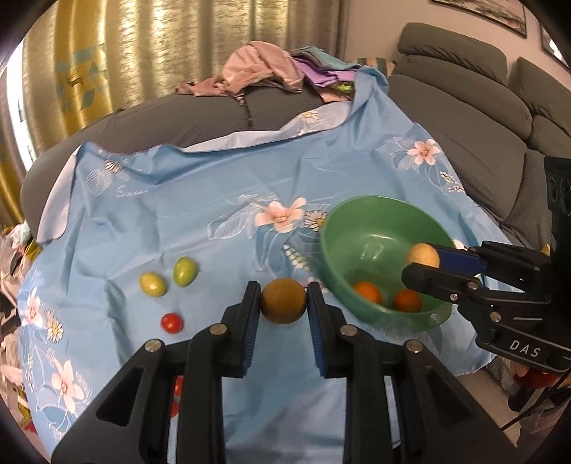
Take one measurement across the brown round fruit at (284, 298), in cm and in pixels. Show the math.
Actual size ≈ 2.5 cm
Edges: (284, 277), (284, 324)
Size in pixels = 324 − 277 = 47 px
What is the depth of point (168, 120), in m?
0.462
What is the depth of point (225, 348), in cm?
7.0
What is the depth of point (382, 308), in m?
0.193
